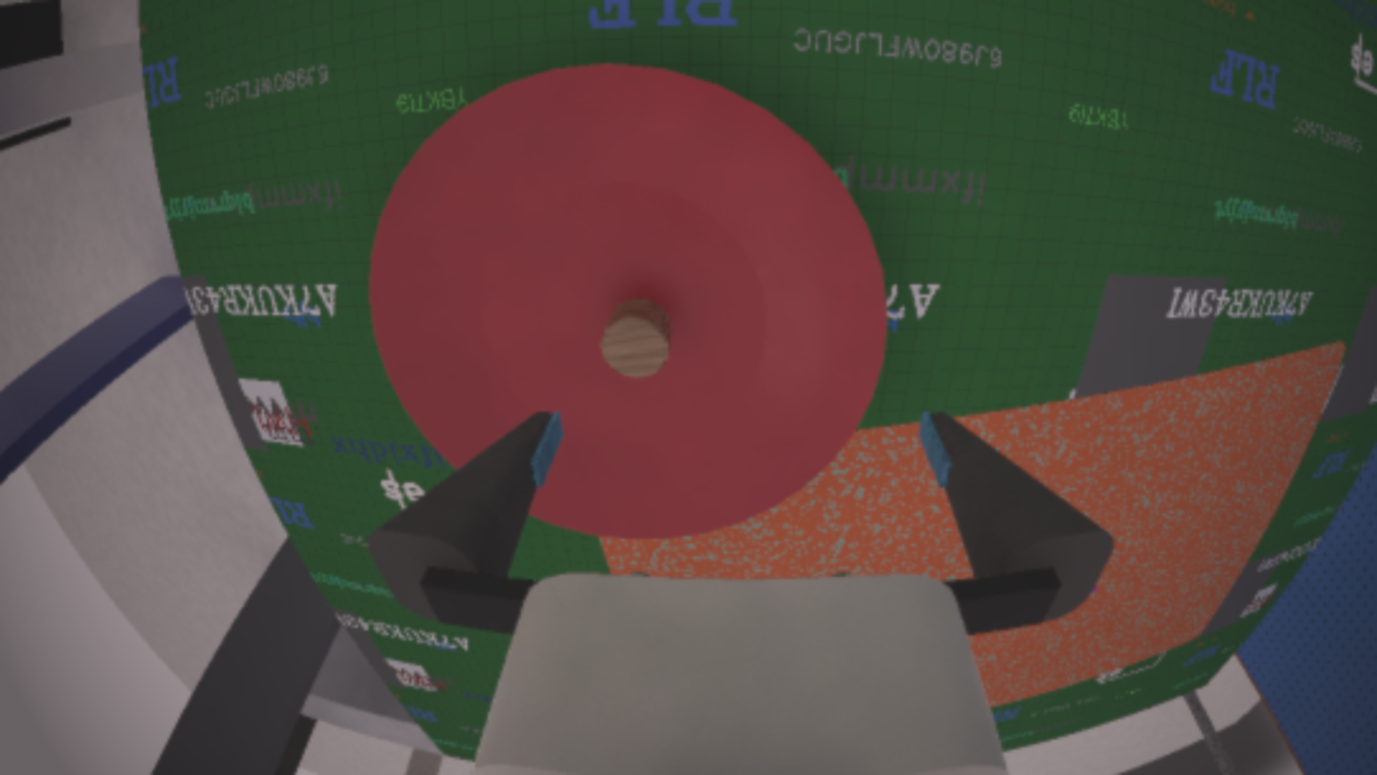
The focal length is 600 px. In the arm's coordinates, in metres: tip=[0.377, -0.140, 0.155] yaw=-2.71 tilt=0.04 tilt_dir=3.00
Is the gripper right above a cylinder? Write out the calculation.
Cylinder: at (636, 339)
Where the gripper would land: (733, 273)
Gap right in the picture ≈ -0.040 m
Gap up in the picture ≈ -0.020 m
Picture right, in the arm's axes = (cos(yaw), sin(yaw)) = (cos(-2.71), sin(-2.71)) = (-0.908, -0.418)
Picture up, in the arm's axes = (-sin(yaw), cos(yaw)) = (0.418, -0.908)
Move = gap right × picture right + gap up × picture up = -0.040 × (-0.908, -0.418) + (-0.020) × (0.418, -0.908) = (0.028, 0.035) m
Goal = tip + move = (0.377, -0.140) + (0.028, 0.035) = (0.405, -0.105) m
Length of the move = √(0.028² + 0.035²) = 0.045 m
Lined up (within 0.02 m)? 0.045 ≥ 0.02, so no
